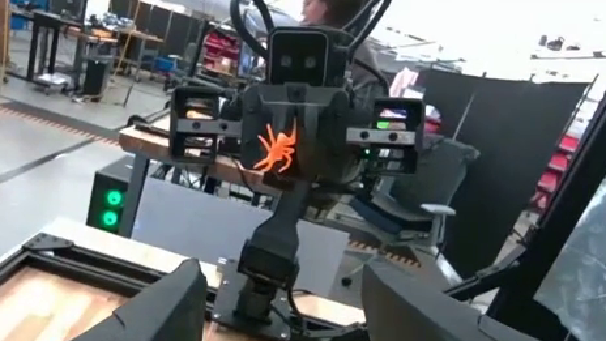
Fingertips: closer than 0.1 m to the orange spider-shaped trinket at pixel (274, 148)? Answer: no
